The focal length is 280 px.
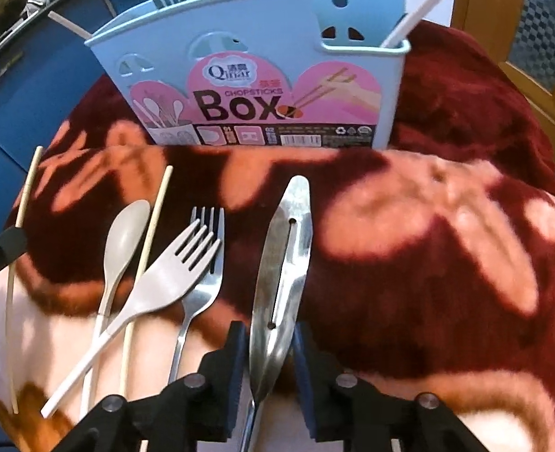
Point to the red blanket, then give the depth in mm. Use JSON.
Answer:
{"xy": [468, 226], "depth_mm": 130}

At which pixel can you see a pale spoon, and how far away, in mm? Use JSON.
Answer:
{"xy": [123, 243], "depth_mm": 150}

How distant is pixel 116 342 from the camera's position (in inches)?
4.95

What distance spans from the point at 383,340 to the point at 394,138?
14.9 centimetres

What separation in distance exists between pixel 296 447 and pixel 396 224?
0.395 ft

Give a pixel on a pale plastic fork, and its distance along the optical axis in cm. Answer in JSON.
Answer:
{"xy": [159, 279], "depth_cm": 13.5}

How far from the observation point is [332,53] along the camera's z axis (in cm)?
11.5

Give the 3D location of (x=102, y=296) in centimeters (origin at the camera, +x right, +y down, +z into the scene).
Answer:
(-10.9, 4.1, 14.2)

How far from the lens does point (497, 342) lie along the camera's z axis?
97 mm

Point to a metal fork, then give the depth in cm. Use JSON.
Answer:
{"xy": [205, 281], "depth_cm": 13.6}

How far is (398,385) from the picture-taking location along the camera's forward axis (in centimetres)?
9.9

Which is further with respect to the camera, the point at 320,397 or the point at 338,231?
the point at 338,231

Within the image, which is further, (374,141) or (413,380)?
(374,141)

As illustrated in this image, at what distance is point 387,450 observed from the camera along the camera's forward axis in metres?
0.045

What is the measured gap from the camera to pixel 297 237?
0.119m

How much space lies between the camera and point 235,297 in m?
0.130

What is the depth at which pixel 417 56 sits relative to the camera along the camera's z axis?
224mm

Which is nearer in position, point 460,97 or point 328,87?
point 328,87

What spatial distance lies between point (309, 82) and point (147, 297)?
0.142 metres

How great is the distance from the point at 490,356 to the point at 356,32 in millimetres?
207

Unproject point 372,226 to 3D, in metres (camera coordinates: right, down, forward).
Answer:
(0.050, -0.001, 0.139)
